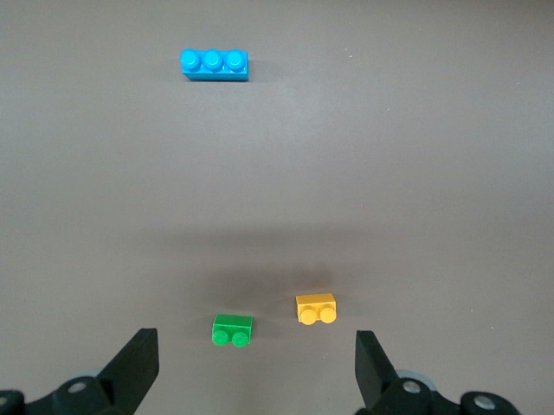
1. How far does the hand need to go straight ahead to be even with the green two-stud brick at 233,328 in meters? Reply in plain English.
The remaining forward travel before the fingers are even with the green two-stud brick at 233,328 is 0.364 meters.
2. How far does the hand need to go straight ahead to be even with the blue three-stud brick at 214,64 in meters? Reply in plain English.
The remaining forward travel before the fingers are even with the blue three-stud brick at 214,64 is 0.330 meters.
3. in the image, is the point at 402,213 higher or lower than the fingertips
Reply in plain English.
In the image, the point at 402,213 appears higher than the fingertips.
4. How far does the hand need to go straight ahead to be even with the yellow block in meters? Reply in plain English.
The remaining forward travel before the fingers are even with the yellow block is 0.368 meters.
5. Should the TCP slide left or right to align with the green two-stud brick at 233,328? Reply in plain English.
In this image, the green two-stud brick at 233,328 sits on the gripper's left.
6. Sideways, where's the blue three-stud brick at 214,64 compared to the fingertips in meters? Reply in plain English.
The arm's lateral step to align the jaws with the blue three-stud brick at 214,64 is 0.083 meters to the left.
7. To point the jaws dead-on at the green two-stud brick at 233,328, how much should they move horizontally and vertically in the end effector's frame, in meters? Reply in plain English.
In the gripper's frame, pointing the fingers straight at the green two-stud brick at 233,328 calls for a shift of 0.065 meters to the left and 0.161 meters down.
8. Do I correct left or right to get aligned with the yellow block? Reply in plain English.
To line up with the yellow block, the gripper must shift right.
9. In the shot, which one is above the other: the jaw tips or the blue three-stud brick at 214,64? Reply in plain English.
The blue three-stud brick at 214,64 appears above the jaw tips in the shot.
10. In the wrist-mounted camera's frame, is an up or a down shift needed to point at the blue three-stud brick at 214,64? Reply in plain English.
Per the wrist feed, pointing the jaws at the blue three-stud brick at 214,64 needs a move up.
